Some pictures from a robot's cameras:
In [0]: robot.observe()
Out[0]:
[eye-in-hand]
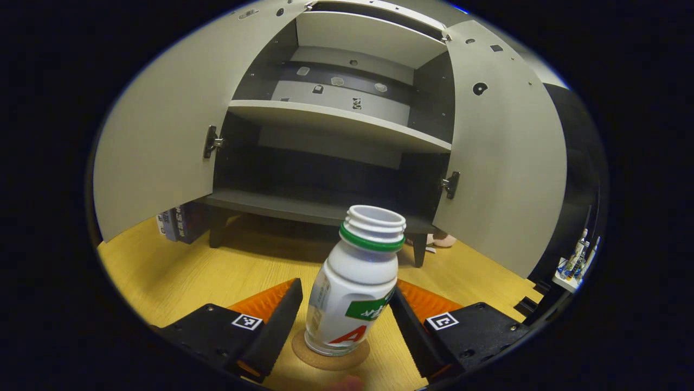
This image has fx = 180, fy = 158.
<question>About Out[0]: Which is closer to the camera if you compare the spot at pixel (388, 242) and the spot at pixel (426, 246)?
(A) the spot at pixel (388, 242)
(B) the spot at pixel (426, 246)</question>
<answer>(A) the spot at pixel (388, 242)</answer>
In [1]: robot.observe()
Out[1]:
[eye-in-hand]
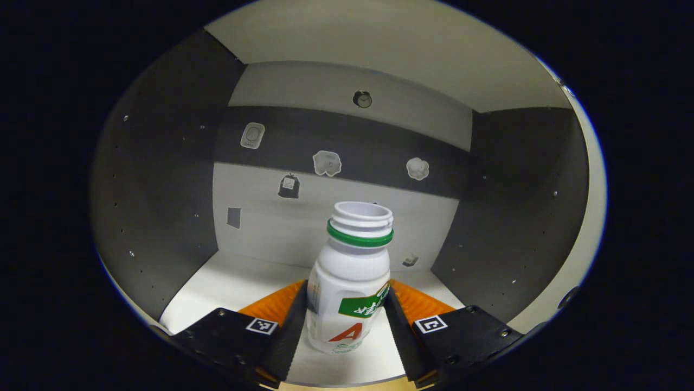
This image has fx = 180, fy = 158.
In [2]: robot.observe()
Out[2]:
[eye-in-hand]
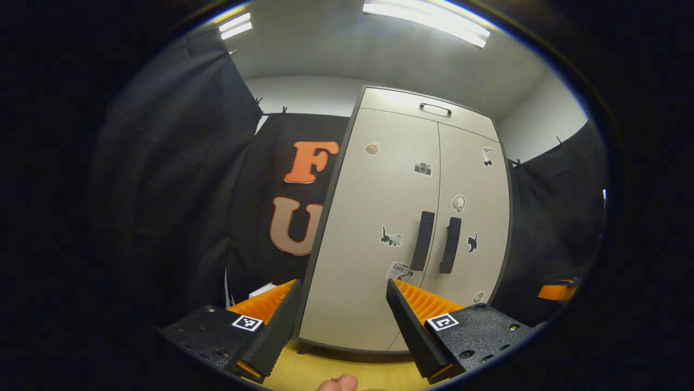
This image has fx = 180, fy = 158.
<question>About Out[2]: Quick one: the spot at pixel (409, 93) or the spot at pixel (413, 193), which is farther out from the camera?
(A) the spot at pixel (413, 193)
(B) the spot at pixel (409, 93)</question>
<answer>(B) the spot at pixel (409, 93)</answer>
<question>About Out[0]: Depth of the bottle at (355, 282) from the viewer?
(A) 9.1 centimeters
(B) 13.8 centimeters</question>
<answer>(A) 9.1 centimeters</answer>
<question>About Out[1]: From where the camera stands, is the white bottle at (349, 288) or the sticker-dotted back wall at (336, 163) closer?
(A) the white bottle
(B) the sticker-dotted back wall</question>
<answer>(A) the white bottle</answer>
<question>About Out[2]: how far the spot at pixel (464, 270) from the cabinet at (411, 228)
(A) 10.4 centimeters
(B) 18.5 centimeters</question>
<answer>(B) 18.5 centimeters</answer>
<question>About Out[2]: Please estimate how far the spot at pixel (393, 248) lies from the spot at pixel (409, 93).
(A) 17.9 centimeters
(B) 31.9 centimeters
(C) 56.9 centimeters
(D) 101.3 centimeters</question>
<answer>(C) 56.9 centimeters</answer>
